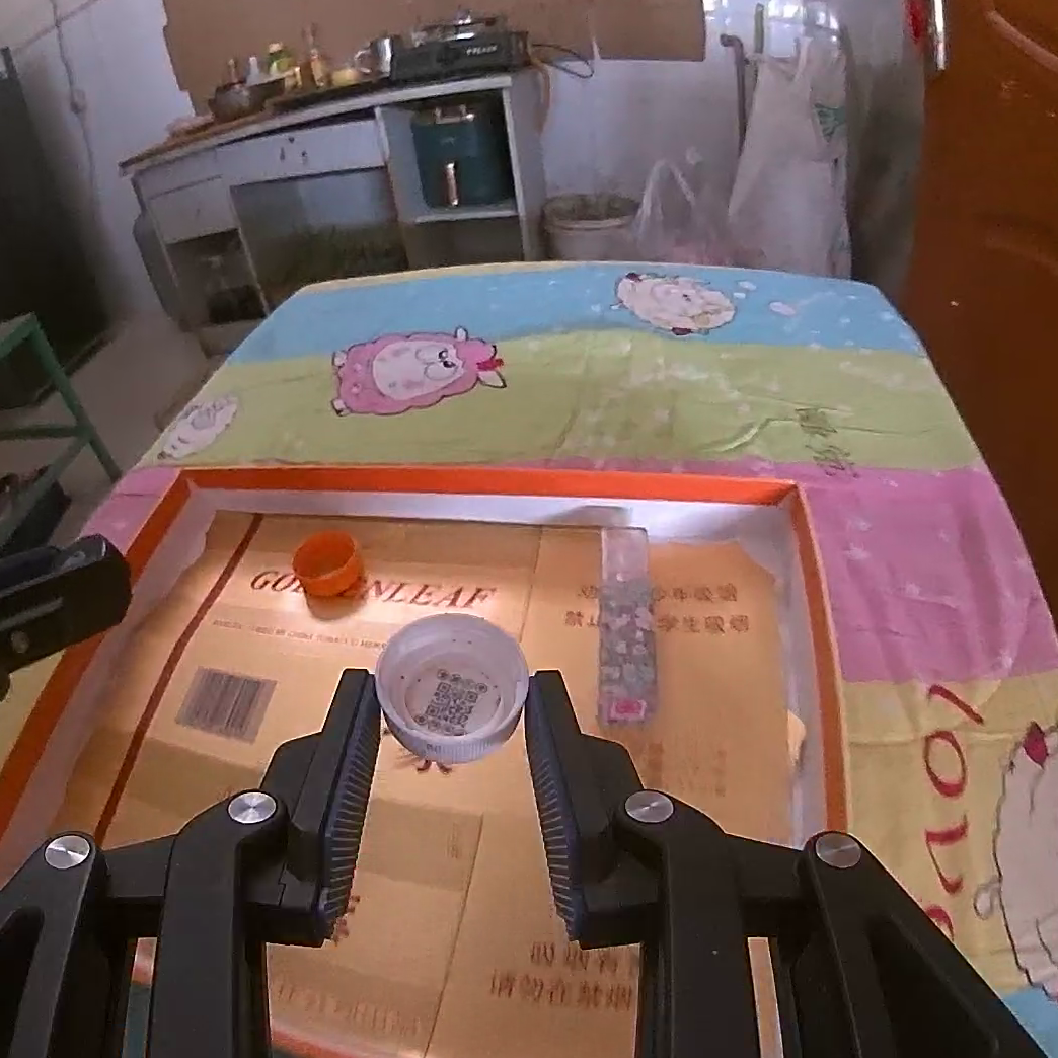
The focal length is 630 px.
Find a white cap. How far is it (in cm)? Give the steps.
Position in the image: (454, 680)
Endpoints: (431, 759), (467, 615)
Apparent size = √((467 - 431)² + (759 - 615)²) = 148 px
True size ≈ 3.1 cm
Depth = focal length × true size / apparent size = 630 × 3.1 / 148 = 13.2 cm
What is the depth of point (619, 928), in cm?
6.5
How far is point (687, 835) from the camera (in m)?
0.071
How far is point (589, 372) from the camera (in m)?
0.367
